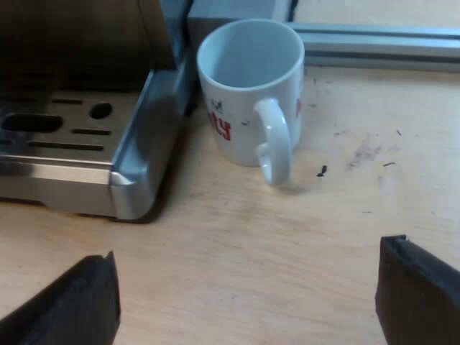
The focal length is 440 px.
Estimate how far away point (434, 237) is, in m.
0.34
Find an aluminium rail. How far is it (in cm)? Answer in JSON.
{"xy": [374, 43], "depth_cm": 42.4}
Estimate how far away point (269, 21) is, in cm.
35.7
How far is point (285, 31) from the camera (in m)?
0.35
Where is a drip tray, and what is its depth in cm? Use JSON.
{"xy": [72, 130], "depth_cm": 36.4}
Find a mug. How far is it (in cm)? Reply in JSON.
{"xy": [248, 93], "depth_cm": 31.7}
